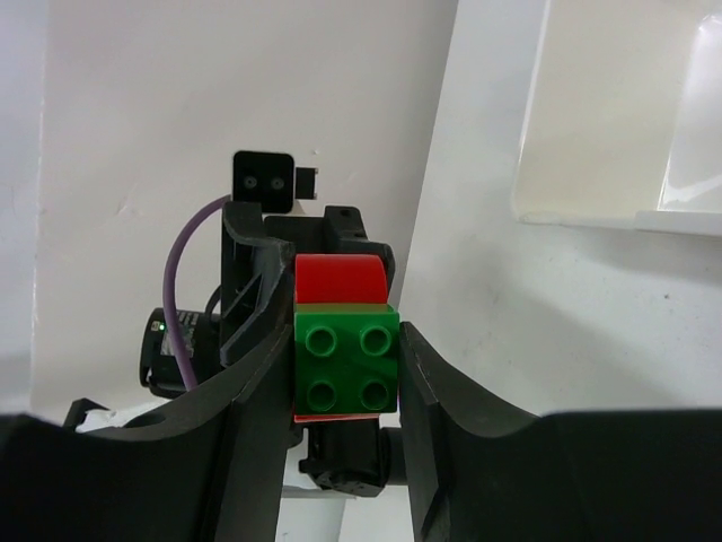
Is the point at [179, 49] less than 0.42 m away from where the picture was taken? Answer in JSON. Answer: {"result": false}
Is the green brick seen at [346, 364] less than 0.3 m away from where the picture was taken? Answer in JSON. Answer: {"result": true}
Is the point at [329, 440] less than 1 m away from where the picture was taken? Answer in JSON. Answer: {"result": true}
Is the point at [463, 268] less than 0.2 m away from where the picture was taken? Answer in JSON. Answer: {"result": false}
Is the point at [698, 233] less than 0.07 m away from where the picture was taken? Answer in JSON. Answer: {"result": false}
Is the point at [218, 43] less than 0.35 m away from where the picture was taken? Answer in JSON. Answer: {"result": false}
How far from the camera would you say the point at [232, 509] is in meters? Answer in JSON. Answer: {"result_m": 0.073}
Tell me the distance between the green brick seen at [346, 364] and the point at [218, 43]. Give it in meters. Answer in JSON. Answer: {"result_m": 0.660}
